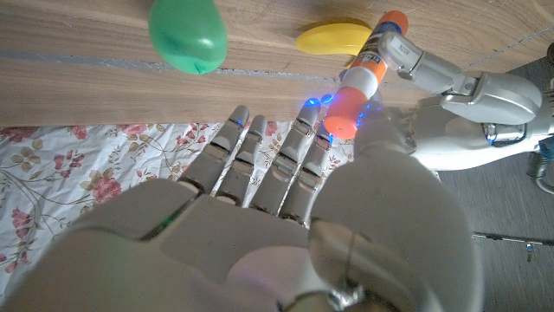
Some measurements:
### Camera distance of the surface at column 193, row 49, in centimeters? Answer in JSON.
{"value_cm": 18.2}

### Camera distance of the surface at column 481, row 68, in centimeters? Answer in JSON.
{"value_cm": 52.3}

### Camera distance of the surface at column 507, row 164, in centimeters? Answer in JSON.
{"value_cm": 134.3}

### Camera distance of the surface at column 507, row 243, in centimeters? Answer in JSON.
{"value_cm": 136.5}

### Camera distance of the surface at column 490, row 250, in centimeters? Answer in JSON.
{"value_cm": 145.3}

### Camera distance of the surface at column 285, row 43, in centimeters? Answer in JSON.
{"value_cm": 29.9}

